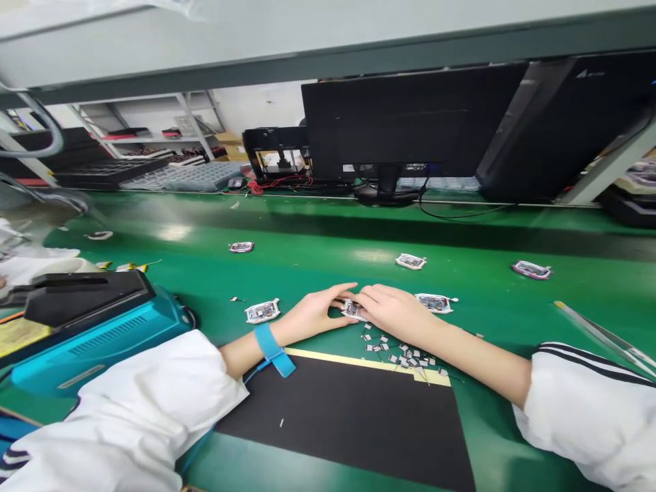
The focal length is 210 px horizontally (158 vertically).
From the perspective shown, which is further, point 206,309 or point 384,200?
point 384,200

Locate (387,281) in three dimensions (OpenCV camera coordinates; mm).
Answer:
(105, 84, 373)

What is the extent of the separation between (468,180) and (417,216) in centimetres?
24.3

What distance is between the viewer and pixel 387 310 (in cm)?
25.1

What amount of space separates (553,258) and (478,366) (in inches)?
15.25

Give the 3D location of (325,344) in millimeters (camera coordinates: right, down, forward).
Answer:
(-4, 176, 282)

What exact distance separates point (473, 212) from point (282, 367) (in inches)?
25.19

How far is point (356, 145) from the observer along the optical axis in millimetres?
563

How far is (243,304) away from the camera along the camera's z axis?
1.140 ft

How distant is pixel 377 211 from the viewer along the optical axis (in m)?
0.672

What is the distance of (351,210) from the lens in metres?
0.706

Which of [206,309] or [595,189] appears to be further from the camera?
[595,189]

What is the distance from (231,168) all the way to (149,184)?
1.079ft

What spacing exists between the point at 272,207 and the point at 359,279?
0.668 m

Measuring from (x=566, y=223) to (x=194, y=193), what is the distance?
118.8cm

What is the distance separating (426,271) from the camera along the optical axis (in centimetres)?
39.6

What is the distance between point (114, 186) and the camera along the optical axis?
866 millimetres

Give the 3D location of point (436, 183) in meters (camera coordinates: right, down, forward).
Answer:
(0.339, -0.258, 0.674)

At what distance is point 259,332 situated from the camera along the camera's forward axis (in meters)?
0.261

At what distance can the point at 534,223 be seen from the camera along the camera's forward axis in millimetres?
591
